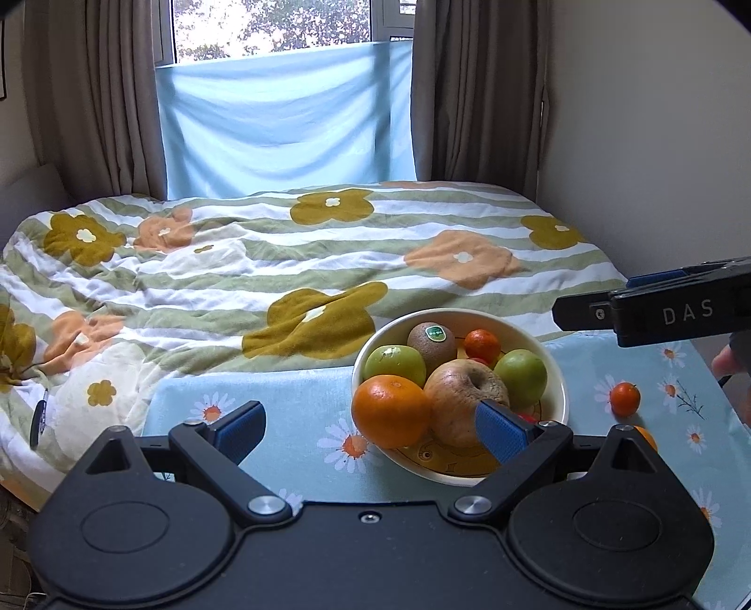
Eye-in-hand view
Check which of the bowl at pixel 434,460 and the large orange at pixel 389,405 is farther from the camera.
The bowl.
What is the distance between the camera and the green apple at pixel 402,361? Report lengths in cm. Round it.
29 cm.
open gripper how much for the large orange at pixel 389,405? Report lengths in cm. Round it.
6 cm.
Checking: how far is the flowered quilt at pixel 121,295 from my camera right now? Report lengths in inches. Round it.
31 in.
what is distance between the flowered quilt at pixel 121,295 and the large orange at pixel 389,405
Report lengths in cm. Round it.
90 cm.
